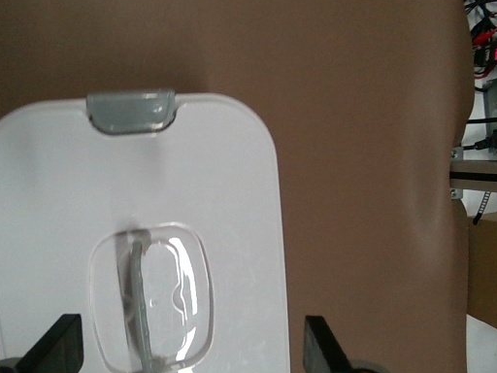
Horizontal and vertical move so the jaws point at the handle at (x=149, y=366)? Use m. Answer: 0.043 m left; 0.086 m down
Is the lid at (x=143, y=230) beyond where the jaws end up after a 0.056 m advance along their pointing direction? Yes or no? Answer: Yes
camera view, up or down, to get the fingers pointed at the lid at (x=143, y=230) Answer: Up
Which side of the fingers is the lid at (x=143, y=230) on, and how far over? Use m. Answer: 0.048 m left
